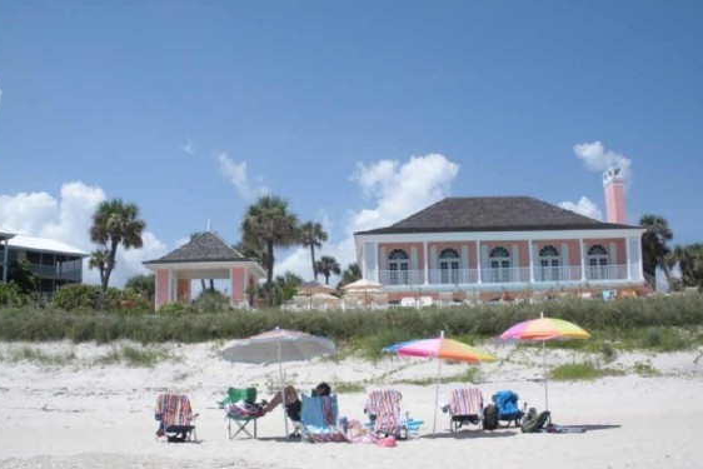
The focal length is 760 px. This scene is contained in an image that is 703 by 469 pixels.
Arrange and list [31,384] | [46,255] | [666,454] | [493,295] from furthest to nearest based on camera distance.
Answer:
[46,255], [493,295], [31,384], [666,454]

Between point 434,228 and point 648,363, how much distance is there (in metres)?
16.3

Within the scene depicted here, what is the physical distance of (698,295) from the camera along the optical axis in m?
24.2

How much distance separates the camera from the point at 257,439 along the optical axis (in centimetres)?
1235

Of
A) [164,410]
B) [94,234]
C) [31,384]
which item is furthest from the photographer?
[94,234]

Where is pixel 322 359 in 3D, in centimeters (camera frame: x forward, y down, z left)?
(2122, 350, 82)

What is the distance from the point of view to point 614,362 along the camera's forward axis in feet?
67.8

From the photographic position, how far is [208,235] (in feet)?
112

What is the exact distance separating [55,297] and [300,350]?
19.7 meters

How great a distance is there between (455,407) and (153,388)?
960 cm

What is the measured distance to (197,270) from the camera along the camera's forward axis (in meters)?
33.6

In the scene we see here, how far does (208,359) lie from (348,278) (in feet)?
120

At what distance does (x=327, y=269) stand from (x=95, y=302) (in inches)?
1397

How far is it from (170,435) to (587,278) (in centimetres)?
2683

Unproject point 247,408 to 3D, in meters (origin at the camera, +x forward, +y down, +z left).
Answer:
(12.39, 2.84, 1.70)

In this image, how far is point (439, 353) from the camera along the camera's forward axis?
12.1 m

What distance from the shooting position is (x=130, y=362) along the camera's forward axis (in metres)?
21.3

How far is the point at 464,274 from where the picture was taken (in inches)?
1400

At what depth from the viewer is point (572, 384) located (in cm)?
1814

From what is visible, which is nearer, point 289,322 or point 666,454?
point 666,454

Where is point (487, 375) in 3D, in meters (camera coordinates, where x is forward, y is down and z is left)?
(19.65, 3.67, -3.52)

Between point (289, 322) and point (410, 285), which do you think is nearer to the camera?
point (289, 322)

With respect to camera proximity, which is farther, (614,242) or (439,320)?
(614,242)
